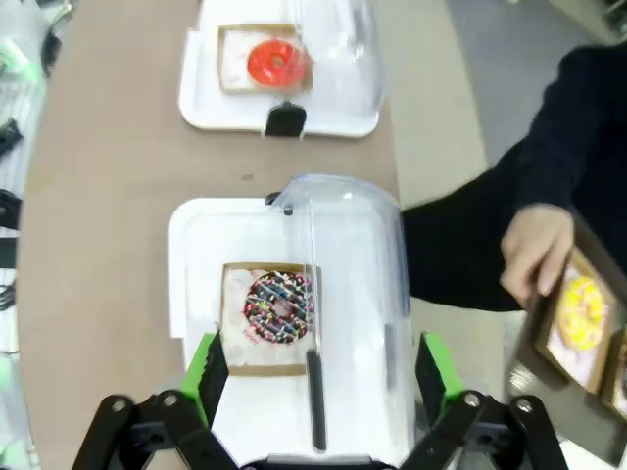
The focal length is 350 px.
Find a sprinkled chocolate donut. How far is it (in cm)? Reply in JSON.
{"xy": [279, 308], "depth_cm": 44.0}
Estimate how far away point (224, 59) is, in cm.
49.5
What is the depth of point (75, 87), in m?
0.444
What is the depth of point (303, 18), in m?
0.552
